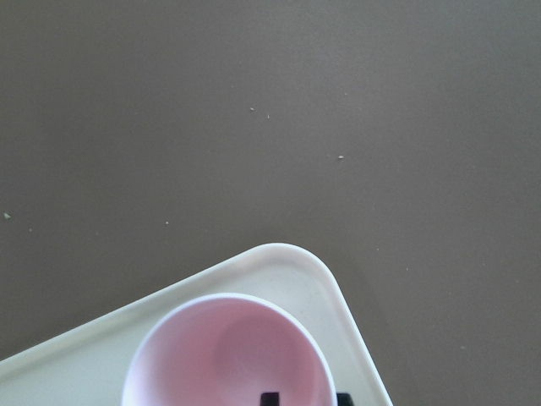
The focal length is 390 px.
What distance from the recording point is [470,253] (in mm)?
214

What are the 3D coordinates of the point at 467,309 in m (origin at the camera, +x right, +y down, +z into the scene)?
(0.105, 0.058, 0.210)

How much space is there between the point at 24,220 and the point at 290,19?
0.212 meters

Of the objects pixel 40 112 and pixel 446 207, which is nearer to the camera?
pixel 446 207

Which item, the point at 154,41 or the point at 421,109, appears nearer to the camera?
the point at 421,109

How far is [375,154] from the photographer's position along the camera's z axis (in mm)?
229

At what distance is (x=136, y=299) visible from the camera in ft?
0.764

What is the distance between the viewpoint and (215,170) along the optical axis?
239 millimetres

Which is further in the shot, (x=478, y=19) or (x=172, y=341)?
(x=478, y=19)

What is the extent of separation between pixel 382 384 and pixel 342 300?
0.158 ft

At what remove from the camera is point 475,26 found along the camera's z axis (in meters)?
0.233

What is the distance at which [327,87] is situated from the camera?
9.38 inches

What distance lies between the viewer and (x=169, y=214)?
0.239m

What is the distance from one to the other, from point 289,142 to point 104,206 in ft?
0.400

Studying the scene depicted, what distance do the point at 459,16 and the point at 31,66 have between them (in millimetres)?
279

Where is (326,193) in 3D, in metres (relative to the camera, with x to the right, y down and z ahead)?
(0.032, -0.005, 0.229)

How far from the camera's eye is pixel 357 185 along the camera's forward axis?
0.746ft
